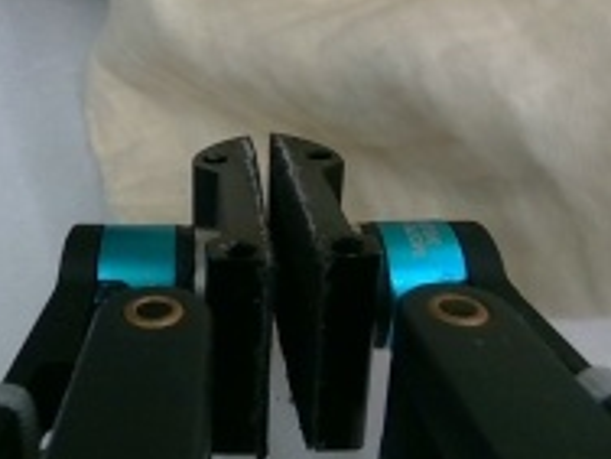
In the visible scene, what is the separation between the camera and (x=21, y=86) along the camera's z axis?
148 mm

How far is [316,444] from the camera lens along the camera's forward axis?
0.271 feet

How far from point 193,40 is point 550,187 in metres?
0.061

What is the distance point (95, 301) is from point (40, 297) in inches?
2.25

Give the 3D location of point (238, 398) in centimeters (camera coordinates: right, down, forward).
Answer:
(-0.8, 1.8, 7.8)

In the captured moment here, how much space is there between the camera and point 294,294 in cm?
8.5

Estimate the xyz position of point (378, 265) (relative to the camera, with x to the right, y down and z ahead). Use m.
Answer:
(0.007, 0.004, 0.077)

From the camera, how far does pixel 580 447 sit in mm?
57

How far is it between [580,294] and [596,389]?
40 millimetres

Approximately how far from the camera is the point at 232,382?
0.078m

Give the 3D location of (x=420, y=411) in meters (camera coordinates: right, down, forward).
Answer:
(0.010, 0.016, 0.068)

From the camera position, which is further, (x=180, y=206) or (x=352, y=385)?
(x=180, y=206)

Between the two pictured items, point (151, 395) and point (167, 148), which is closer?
point (151, 395)

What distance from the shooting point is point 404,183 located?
11.5 cm

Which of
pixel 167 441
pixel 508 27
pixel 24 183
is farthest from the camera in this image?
pixel 24 183

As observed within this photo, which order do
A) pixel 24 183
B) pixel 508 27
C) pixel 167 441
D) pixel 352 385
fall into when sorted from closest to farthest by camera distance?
pixel 167 441
pixel 352 385
pixel 508 27
pixel 24 183

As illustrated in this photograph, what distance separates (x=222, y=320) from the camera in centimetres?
7.6

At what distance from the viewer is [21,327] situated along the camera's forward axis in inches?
4.83

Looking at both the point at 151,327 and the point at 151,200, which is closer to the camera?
the point at 151,327

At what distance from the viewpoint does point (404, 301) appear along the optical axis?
2.83 inches

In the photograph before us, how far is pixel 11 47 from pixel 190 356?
121 mm

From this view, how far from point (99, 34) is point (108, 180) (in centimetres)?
4.3
